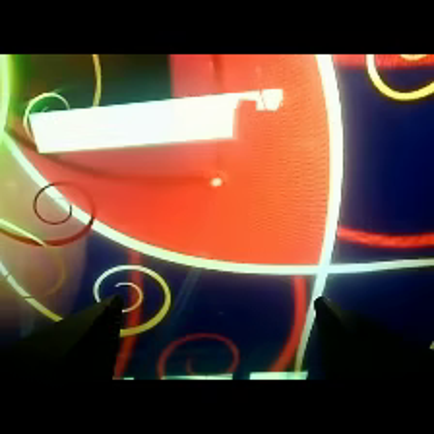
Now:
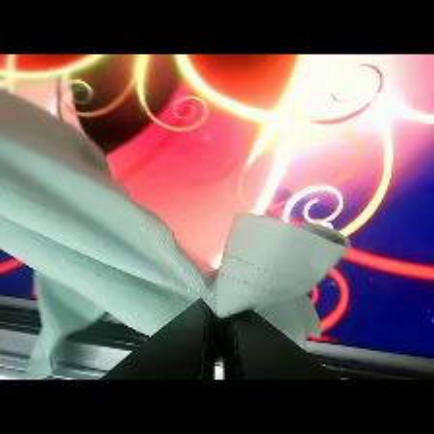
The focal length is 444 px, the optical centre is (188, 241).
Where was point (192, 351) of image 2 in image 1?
on the gripper
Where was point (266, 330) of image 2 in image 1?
on the gripper
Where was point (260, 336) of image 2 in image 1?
on the gripper
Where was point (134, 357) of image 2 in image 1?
on the gripper
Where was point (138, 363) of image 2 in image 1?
on the gripper
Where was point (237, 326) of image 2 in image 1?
on the gripper
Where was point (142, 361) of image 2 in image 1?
on the gripper
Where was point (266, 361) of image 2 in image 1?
on the gripper
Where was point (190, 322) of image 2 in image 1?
on the gripper
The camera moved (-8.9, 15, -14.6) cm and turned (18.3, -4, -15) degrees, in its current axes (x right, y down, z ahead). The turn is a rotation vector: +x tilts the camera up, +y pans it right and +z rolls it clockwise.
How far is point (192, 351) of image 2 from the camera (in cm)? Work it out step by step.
In image 1: it moves with the camera, so can't triangulate
Depth by eye ≈ 11.4 cm
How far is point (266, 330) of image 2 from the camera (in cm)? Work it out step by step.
In image 1: it moves with the camera, so can't triangulate
Depth by eye ≈ 12.9 cm
